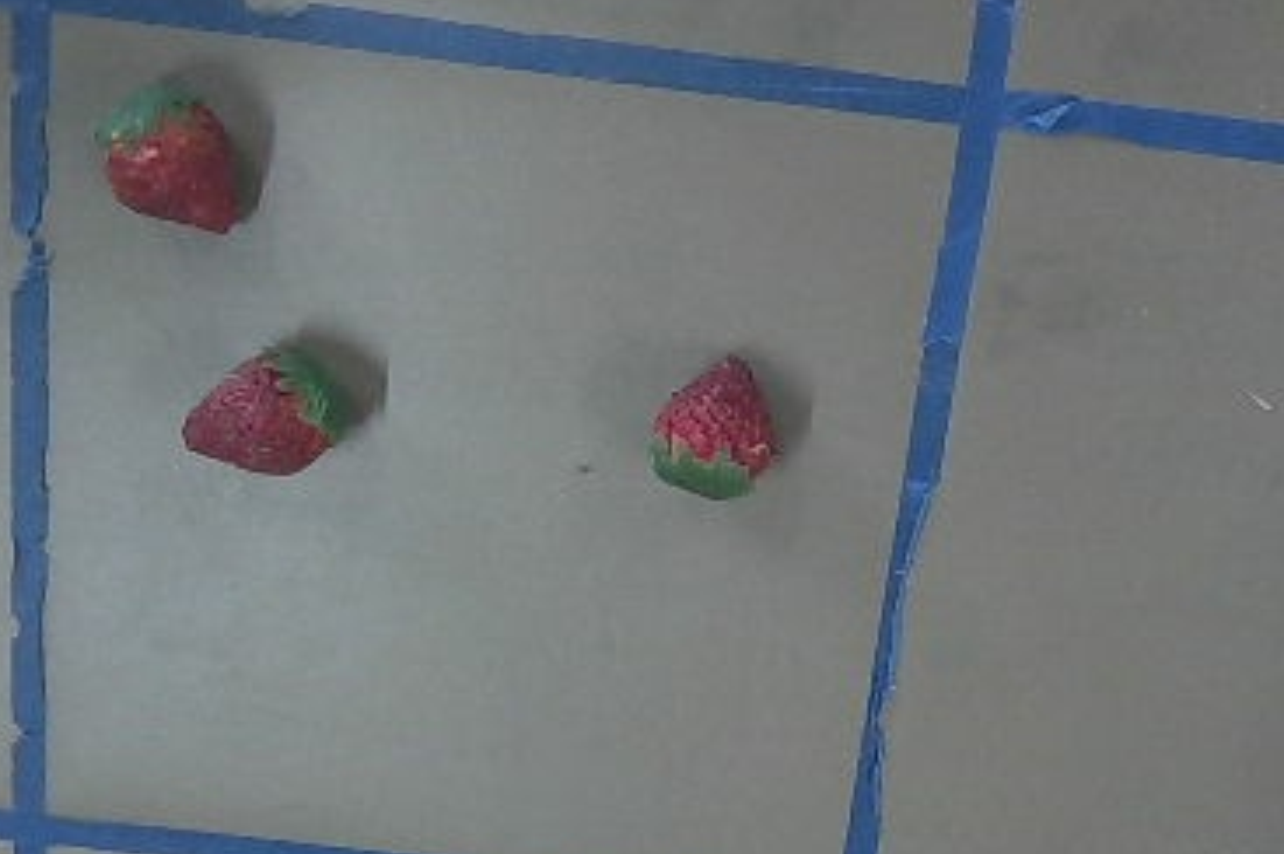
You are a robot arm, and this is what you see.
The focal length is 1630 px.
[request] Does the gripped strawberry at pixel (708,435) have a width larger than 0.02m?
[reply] yes
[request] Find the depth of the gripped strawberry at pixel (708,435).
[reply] 0.408m
